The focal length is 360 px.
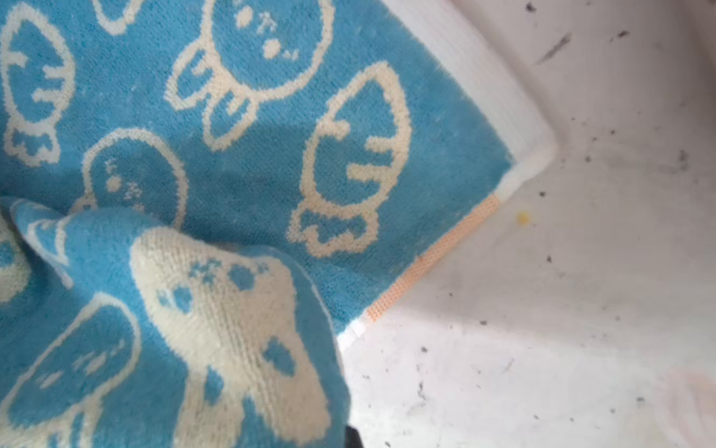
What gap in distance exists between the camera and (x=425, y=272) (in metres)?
0.133

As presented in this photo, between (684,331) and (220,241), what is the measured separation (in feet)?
0.534

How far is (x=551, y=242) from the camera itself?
0.126m

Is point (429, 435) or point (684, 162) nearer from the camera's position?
point (684, 162)

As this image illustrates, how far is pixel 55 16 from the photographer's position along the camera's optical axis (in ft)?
0.466

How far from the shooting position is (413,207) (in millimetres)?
131

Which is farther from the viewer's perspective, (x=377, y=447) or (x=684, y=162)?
(x=377, y=447)

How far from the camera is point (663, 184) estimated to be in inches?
4.70

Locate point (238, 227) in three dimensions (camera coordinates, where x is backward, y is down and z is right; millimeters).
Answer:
(-138, 2, -47)

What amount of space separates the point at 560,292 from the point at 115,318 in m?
0.148

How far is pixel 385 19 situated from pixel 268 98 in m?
0.048

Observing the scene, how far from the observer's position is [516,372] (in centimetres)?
13.2

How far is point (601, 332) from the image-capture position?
12.6 cm

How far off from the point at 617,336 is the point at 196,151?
0.537 ft

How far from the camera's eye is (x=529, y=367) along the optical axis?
13.1cm

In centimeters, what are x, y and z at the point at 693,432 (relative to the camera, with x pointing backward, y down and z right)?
(-12.4, 6.5, 11.1)

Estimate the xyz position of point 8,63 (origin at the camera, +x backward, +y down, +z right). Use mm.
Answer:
(-148, -64, -149)

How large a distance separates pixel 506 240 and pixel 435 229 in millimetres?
24

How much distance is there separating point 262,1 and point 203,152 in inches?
2.20

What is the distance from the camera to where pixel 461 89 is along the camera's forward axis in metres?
0.125
